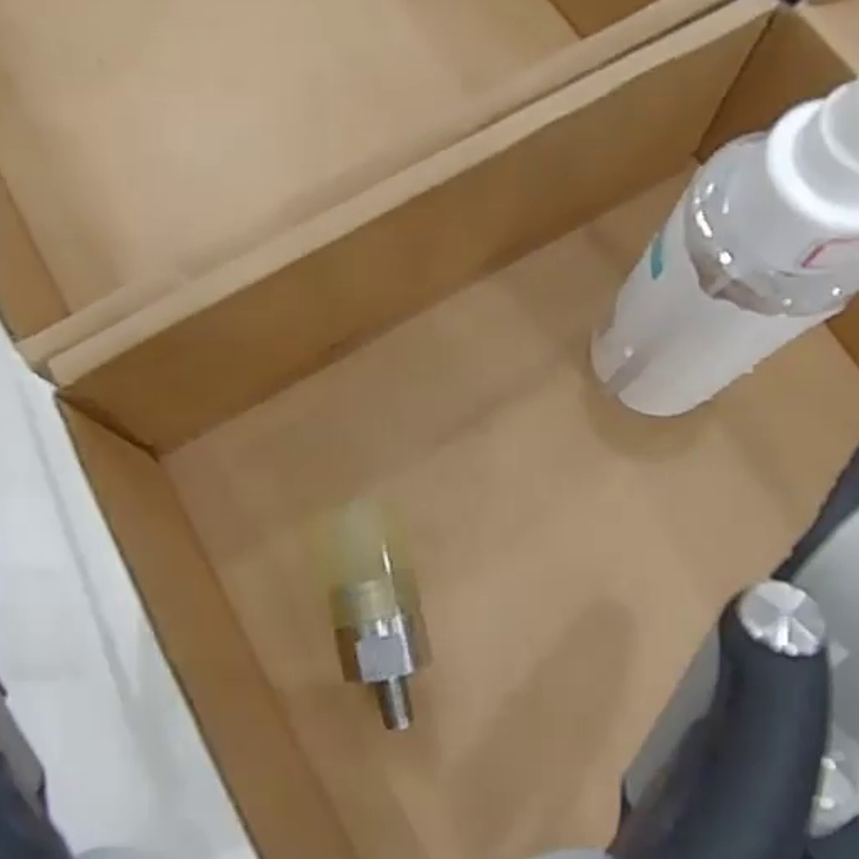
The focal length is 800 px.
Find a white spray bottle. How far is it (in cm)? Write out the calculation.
Position in the image: (776, 236)
Endpoints: (733, 138), (847, 305)
Size in the image = √((847 - 733)² + (305 - 138)²) = 202 px
Actual size ≈ 3.9 cm
Depth = focal length × actual size / size in the image = 800 × 3.9 / 202 = 15.4 cm
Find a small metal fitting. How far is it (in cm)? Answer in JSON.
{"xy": [378, 629], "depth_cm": 21.0}
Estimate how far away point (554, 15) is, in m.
0.281
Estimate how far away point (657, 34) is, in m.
0.202
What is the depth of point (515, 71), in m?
0.276
